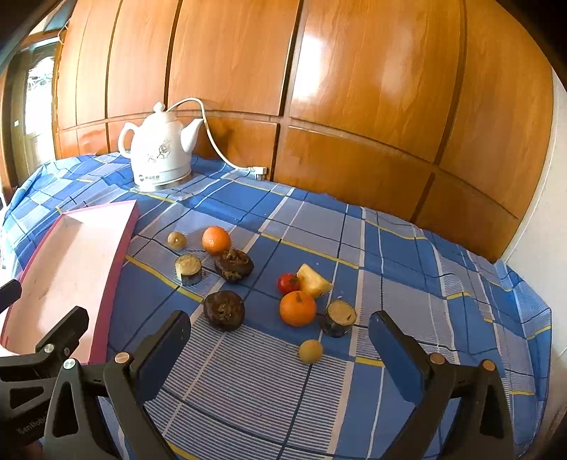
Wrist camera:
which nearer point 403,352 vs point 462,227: point 403,352
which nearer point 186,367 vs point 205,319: point 186,367
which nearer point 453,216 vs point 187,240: point 187,240
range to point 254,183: 50.2 cm
